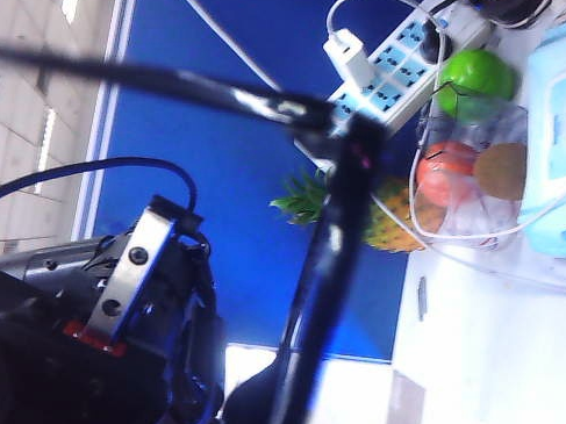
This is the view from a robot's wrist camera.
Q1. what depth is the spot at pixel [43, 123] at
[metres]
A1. 5.818

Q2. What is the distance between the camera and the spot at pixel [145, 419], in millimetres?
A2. 168

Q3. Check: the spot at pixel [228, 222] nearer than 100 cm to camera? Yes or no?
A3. Yes

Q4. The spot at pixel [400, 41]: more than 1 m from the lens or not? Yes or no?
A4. No

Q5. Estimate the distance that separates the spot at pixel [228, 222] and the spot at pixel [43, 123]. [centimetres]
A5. 576.6

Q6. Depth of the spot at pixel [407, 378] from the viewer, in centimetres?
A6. 71.5

